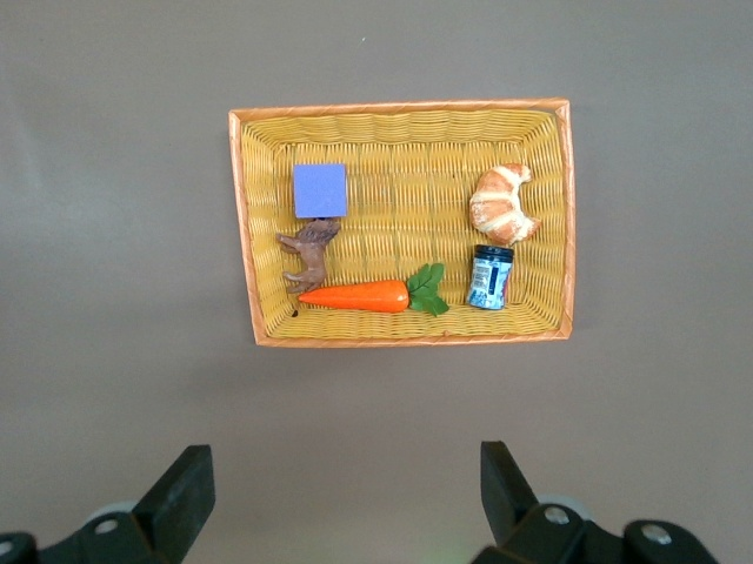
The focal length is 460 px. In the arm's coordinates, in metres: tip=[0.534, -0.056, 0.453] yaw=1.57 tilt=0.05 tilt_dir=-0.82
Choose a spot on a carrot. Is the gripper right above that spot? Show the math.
Carrot: pixel (388, 296)
Spot straight below the gripper: (380, 277)
Error right in the picture ≈ 0.011 m
Error up in the picture ≈ -0.021 m
Picture right, in the arm's axes = (cos(yaw), sin(yaw)) = (cos(1.57), sin(1.57)) = (0.001, 1.000)
Picture up, in the arm's axes = (-sin(yaw), cos(yaw)) = (-1.000, 0.001)
Move = error right · picture right + error up · picture up = 0.011 · (0.001, 1.000) + (-0.021) · (-1.000, 0.001) = (0.021, 0.011) m
Target = tip + move = (0.534, -0.056) + (0.021, 0.011) = (0.555, -0.045) m
Distance to move = √(0.021² + 0.011²) = 0.024 m
Lined up (within 0.02 m)? 0.024 ≥ 0.02, so no
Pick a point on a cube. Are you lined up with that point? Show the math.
Cube: pixel (318, 182)
Spot straight below the gripper: (380, 277)
Error right in the picture ≈ -0.071 m
Error up in the picture ≈ 0.121 m
Picture right, in the arm's axes = (cos(yaw), sin(yaw)) = (cos(1.57), sin(1.57)) = (0.001, 1.000)
Picture up, in the arm's axes = (-sin(yaw), cos(yaw)) = (-1.000, 0.001)
Move = error right · picture right + error up · picture up = -0.071 · (0.001, 1.000) + 0.121 · (-1.000, 0.001) = (-0.121, -0.071) m
Target = tip + move = (0.534, -0.056) + (-0.121, -0.071) = (0.413, -0.127) m
Distance to move = √((-0.121)² + (-0.071)²) = 0.140 m
Lined up (within 0.02 m)? 0.140 ≥ 0.02, so no
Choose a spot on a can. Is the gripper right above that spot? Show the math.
Can: pixel (492, 261)
Spot straight below the gripper: (380, 277)
Error right in the picture ≈ 0.140 m
Error up in the picture ≈ 0.024 m
Picture right, in the arm's axes = (cos(yaw), sin(yaw)) = (cos(1.57), sin(1.57)) = (0.001, 1.000)
Picture up, in the arm's axes = (-sin(yaw), cos(yaw)) = (-1.000, 0.001)
Move = error right · picture right + error up · picture up = 0.140 · (0.001, 1.000) + 0.024 · (-1.000, 0.001) = (-0.024, 0.140) m
Target = tip + move = (0.534, -0.056) + (-0.024, 0.140) = (0.510, 0.084) m
Distance to move = √((-0.024)² + 0.140²) = 0.142 m
Lined up (within 0.02 m)? 0.142 ≥ 0.02, so no
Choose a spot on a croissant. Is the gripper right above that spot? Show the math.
Croissant: pixel (498, 216)
Spot straight below the gripper: (380, 277)
Error right in the picture ≈ 0.146 m
Error up in the picture ≈ 0.080 m
Picture right, in the arm's axes = (cos(yaw), sin(yaw)) = (cos(1.57), sin(1.57)) = (0.001, 1.000)
Picture up, in the arm's axes = (-sin(yaw), cos(yaw)) = (-1.000, 0.001)
Move = error right · picture right + error up · picture up = 0.146 · (0.001, 1.000) + 0.080 · (-1.000, 0.001) = (-0.080, 0.146) m
Target = tip + move = (0.534, -0.056) + (-0.080, 0.146) = (0.454, 0.090) m
Distance to move = √((-0.080)² + 0.146²) = 0.166 m
Lined up (within 0.02 m)? 0.166 ≥ 0.02, so no
